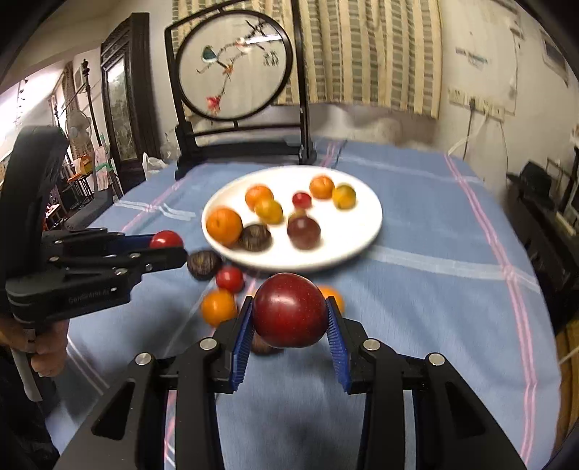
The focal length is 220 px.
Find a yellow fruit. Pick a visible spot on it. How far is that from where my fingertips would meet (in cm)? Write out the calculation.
Where the fingertips would meet: at (292, 307), depth ≈ 12.9 cm
Yellow fruit: at (342, 195), depth ≈ 32.3 cm
Ahead = object depth - fingertip depth = 32.3 - 12.9 = 19.4 cm
Right of the fingertips ≈ 7.7 cm
Down from the fingertips ≈ -11.3 cm
Straight-line distance = √(ahead² + right² + down²) = √(19.4² + 7.7² + (-11.3)²) = 23.7 cm
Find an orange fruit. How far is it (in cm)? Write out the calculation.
Position in the image: (224, 224)
Opposite edges: (215, 239), (234, 210)
Apparent span = √((234 - 215)² + (239 - 210)²) = 35 px
Real span ≈ 4.0 cm
Depth = focal length × real span / apparent span = 220 × 4.0 / 35 = 25.1 cm
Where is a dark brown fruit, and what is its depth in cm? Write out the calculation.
Position in the image: (302, 229)
Opposite edges: (287, 233), (320, 233)
Apparent span = 320 - 287 = 33 px
Real span ≈ 3.9 cm
Depth = focal length × real span / apparent span = 220 × 3.9 / 33 = 26.0 cm
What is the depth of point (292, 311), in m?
0.096
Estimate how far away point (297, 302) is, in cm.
9.8
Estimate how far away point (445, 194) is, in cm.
36.7
